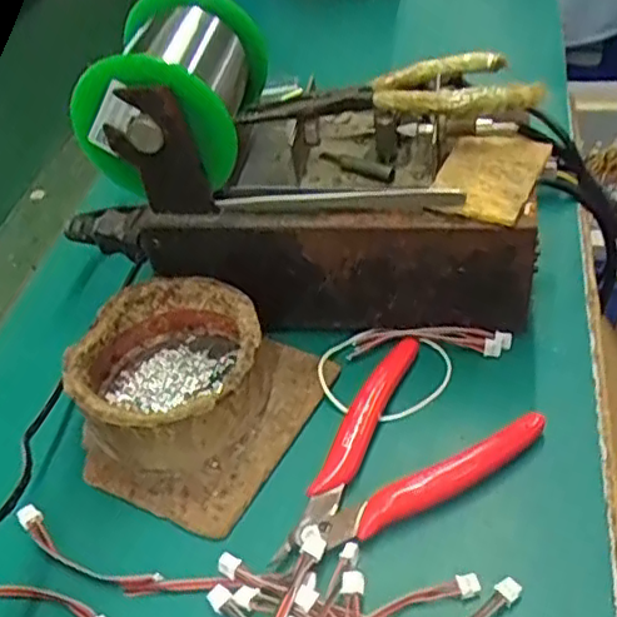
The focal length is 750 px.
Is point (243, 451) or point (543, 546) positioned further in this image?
point (243, 451)

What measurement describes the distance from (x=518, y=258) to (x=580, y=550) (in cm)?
12.2

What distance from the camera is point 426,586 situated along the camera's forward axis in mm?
276

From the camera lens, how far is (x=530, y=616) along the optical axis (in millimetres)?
262

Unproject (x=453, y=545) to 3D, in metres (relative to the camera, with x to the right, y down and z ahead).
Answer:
(0.056, 0.092, 0.285)

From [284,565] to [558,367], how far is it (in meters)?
0.16

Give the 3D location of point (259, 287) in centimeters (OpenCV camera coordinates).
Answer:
(-2.3, -1.0, 35.9)

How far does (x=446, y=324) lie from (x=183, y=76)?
0.530 feet

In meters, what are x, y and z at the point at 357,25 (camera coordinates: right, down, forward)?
(0.046, -0.266, 0.709)

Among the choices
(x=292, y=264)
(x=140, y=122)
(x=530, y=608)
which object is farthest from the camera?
(x=292, y=264)

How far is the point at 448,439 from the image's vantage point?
32.1cm

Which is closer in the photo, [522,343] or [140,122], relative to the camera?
[140,122]

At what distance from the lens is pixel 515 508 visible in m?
0.30

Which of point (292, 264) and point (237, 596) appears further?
point (292, 264)

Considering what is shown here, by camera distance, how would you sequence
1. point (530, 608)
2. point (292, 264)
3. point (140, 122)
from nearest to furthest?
1. point (530, 608)
2. point (140, 122)
3. point (292, 264)

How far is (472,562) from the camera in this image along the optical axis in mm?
281

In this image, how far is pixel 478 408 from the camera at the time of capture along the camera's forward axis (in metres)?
0.33

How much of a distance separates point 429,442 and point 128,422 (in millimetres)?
126

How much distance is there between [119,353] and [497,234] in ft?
0.61

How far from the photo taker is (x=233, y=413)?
317 millimetres

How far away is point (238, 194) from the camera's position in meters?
0.35

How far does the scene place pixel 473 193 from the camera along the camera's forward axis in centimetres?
32.1

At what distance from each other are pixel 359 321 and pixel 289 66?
19.26 inches
